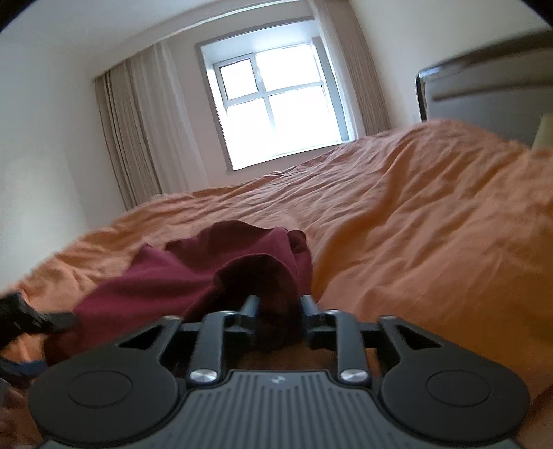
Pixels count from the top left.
i need the depth for the spot at pixel (345, 92)
In centimeters, please. Digits only. 236
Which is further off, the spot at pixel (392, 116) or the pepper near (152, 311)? can't see any pepper
Find the depth of the maroon garment near (242, 276). In centimeters, please. Digits only. 16
